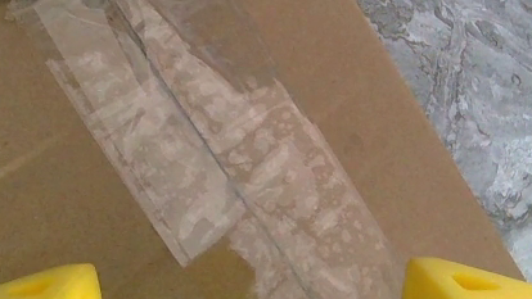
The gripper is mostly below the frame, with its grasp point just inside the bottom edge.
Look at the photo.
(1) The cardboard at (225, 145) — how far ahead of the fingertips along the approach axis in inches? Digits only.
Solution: 1.4
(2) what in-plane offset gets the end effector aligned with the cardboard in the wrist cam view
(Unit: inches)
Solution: left: 0.2, then up: 0.3
